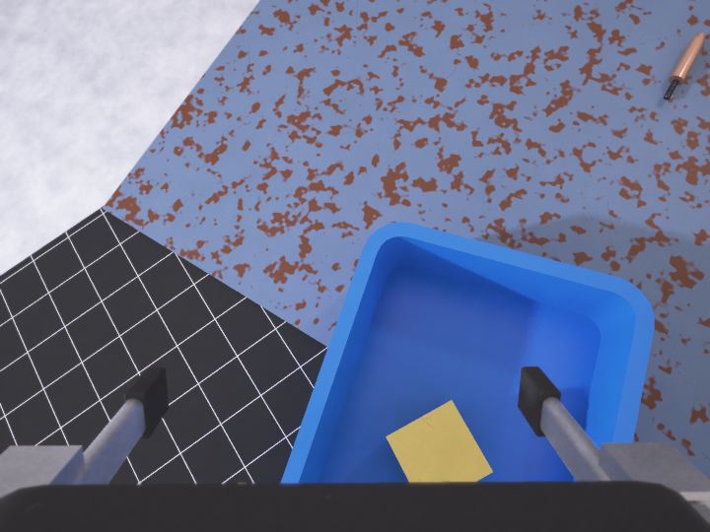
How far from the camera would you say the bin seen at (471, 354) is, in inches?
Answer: about 10.8 in
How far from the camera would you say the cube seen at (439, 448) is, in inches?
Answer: about 9.0 in
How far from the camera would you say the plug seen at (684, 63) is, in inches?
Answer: about 11.9 in
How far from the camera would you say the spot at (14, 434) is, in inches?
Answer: about 11.8 in
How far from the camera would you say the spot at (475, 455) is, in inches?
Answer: about 8.9 in
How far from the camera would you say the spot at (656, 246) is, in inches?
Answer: about 11.0 in
